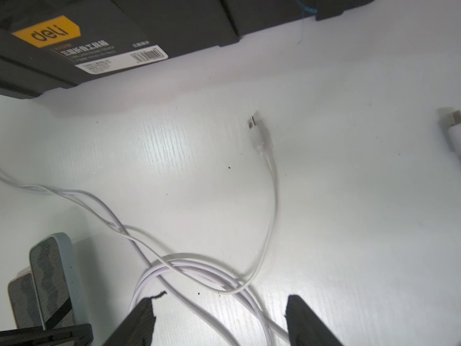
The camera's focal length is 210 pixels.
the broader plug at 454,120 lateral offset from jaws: right 13.6 cm
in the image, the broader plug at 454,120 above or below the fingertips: above
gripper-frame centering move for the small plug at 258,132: right 2.9 cm, up 5.0 cm
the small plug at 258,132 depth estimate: 16.7 cm
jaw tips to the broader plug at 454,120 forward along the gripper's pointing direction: 6.6 cm
